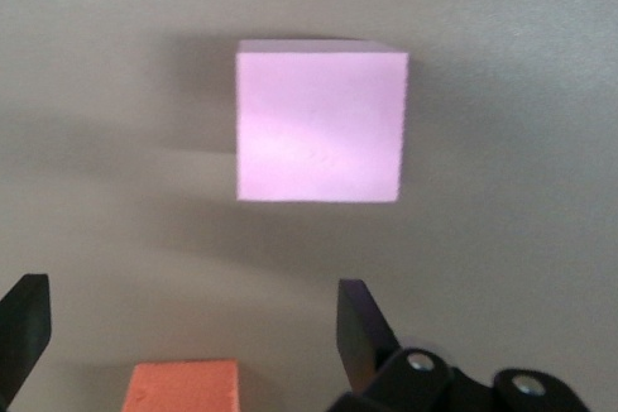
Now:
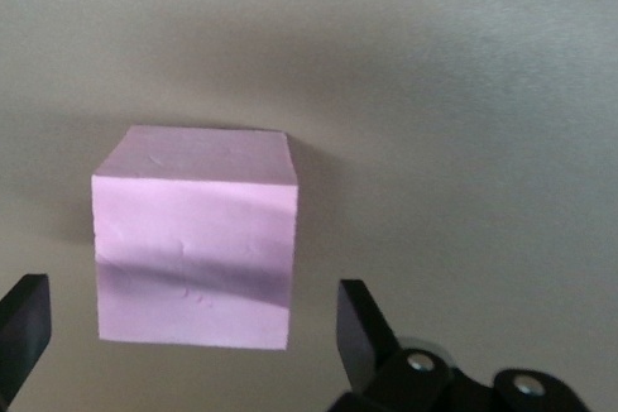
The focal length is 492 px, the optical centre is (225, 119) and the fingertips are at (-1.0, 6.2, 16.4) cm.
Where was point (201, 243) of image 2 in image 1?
[327, 108]
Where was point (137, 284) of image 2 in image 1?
[272, 149]
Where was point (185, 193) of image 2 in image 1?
[315, 64]
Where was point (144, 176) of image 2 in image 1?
[283, 51]
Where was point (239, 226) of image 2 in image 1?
[359, 91]
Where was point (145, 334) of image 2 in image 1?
[278, 192]
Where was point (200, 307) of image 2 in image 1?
[324, 166]
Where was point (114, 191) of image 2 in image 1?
[257, 65]
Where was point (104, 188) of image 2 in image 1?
[248, 63]
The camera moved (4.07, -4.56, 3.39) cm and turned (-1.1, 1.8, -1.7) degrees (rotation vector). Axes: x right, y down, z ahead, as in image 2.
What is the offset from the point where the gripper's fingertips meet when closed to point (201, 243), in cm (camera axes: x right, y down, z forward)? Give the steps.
In image 1: (327, 108)
Lens distortion: small
With the camera's turn undone = (327, 108) rotated by (1.1, -1.8, 1.7) degrees = (311, 101)
Parallax in y = 101 - 243 = -142 px
Pixels from centre = 101 - 119 = -18 px
Depth = (focal length × move down - pixels from centre × move ahead) / parallax = (492 × (-4.56) - (-18) × 3.39) / (-142) = (-2243.52 - (-61.02)) / (-142) = -2182.5 / (-142) = 15.4 cm
Right of the camera = (x - centre x) × depth / focal length = (201 - 225) × 15.4 / 492 = -0.8 cm
Down from the camera = (y - centre y) × depth / focal length = (243 - 119) × 15.4 / 492 = 3.9 cm
Offset = (right, down, depth) - fingertips = (-0.8, 3.9, 15.4) - (-1.0, 6.2, 16.4) = (0.2, -2.3, -1.0) cm
Would closing now pinch that exact spot? no
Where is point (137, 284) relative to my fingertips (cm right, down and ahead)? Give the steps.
In image 1: (272, 149)
Lens distortion: small
With the camera's turn undone = (272, 149) rotated by (1.1, -1.8, 1.7) degrees = (256, 141)
Parallax in y = 141 - 284 = -143 px
Pixels from centre = 141 - 119 = 22 px
Depth = (focal length × move down - pixels from centre × move ahead) / parallax = (492 × (-4.56) - 22 × 3.39) / (-143) = (-2243.52 - 74.58) / (-143) = -2318.1 / (-143) = 16.2 cm
Right of the camera = (x - centre x) × depth / focal length = (137 - 225) × 16.2 / 492 = -2.9 cm
Down from the camera = (y - centre y) × depth / focal length = (284 - 119) × 16.2 / 492 = 5.4 cm
Offset = (right, down, depth) - fingertips = (-2.9, 5.4, 16.2) - (-1.0, 6.2, 16.4) = (-1.9, -0.8, -0.2) cm
Would closing now pinch that exact spot? yes
